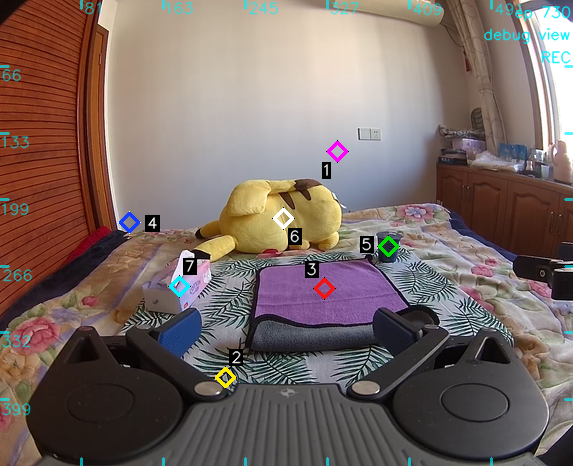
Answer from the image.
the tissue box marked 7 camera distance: 0.46 metres
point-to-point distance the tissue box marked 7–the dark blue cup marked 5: 0.49 metres
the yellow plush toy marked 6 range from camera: 0.81 metres
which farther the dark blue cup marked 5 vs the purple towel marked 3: The dark blue cup
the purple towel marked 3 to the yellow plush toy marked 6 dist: 0.34 metres
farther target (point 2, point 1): Point 1
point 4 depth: 1.78 metres
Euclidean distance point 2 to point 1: 1.71 metres
